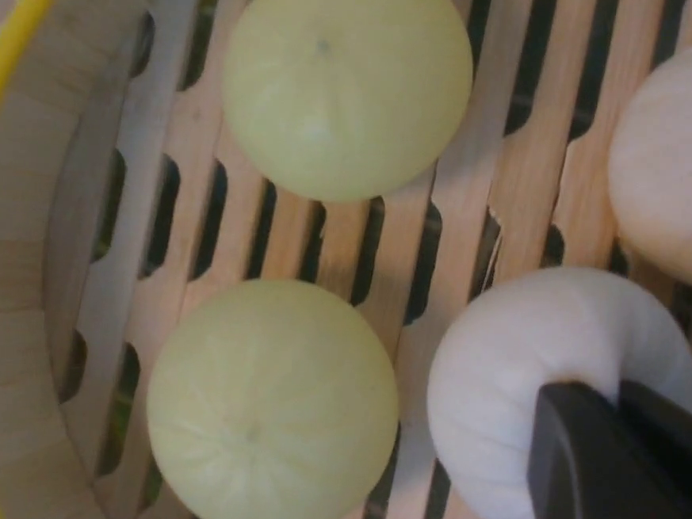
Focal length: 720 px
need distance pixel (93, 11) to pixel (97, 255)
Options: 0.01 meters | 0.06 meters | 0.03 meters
0.06 meters

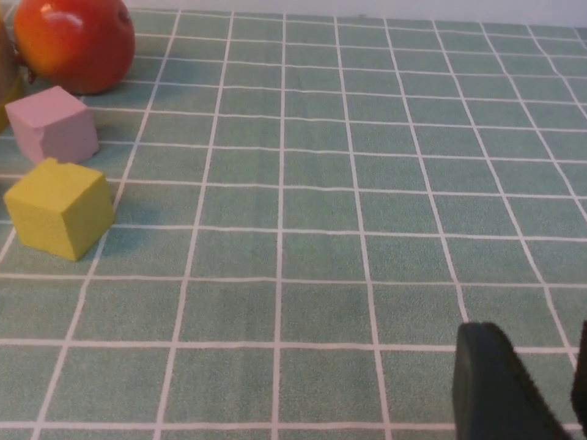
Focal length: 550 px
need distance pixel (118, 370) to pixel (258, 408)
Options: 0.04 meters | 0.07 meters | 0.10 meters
0.07 meters

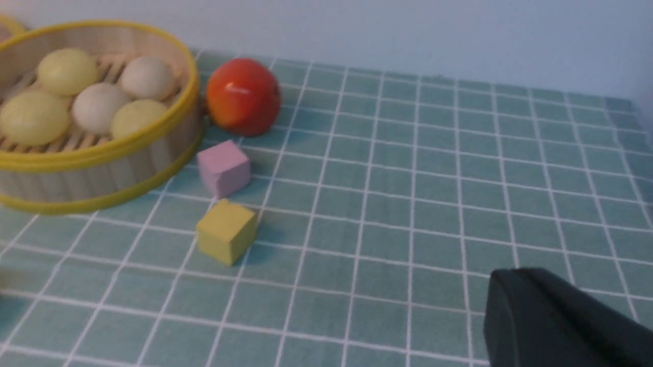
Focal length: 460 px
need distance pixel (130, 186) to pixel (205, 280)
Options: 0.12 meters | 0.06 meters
0.12 meters

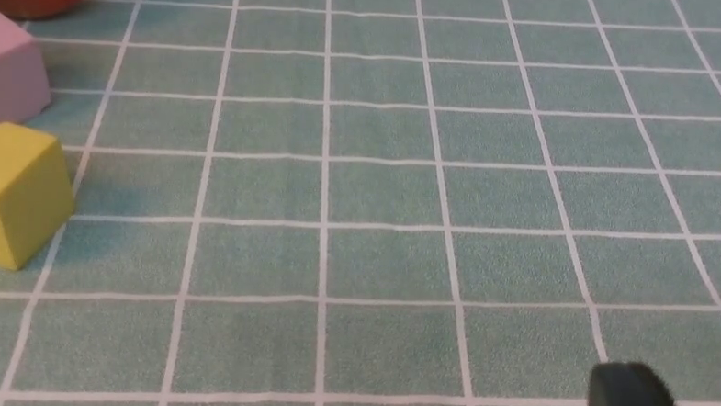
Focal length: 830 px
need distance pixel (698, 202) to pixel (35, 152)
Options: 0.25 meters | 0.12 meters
0.25 meters

